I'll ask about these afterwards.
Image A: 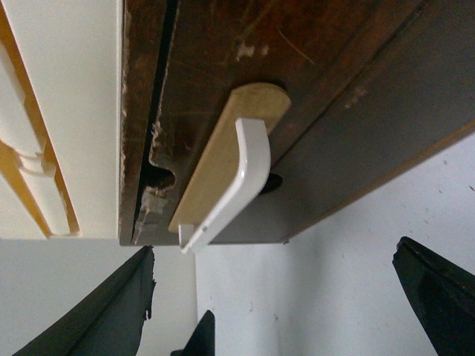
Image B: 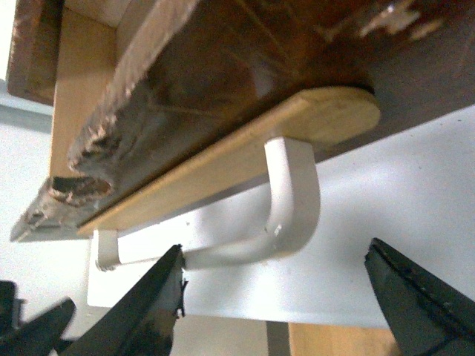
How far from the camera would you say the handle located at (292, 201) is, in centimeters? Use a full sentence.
The range from the camera to the handle located at (292, 201) is 7.1 centimetres.
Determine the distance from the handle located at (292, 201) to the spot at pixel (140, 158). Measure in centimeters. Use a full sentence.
Measured in 3D, the distance from the handle located at (292, 201) to the spot at pixel (140, 158) is 4.6 centimetres.
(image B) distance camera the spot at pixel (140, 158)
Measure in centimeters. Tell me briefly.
The spot at pixel (140, 158) sits 8.7 centimetres from the camera.
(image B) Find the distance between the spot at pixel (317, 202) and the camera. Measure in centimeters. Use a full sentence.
Relative to the camera, the spot at pixel (317, 202) sits at a depth of 7.6 centimetres.
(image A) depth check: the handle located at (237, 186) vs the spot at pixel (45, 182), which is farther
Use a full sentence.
Of the handle located at (237, 186) and the spot at pixel (45, 182), the one farther from the camera is the spot at pixel (45, 182).
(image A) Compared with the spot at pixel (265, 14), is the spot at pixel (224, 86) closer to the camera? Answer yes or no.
No
